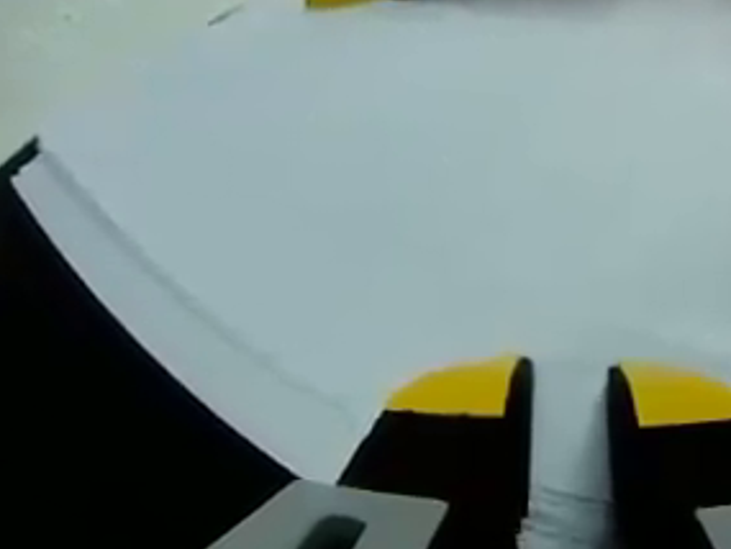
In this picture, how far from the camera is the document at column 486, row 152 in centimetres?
18.1 centimetres
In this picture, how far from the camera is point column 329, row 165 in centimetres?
19.3 centimetres
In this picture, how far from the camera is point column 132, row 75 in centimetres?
27.2 centimetres
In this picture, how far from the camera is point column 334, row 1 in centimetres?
26.3 centimetres
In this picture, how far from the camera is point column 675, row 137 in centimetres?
16.5 centimetres
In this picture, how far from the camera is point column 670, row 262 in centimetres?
13.5 centimetres
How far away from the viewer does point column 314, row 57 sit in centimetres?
24.9 centimetres
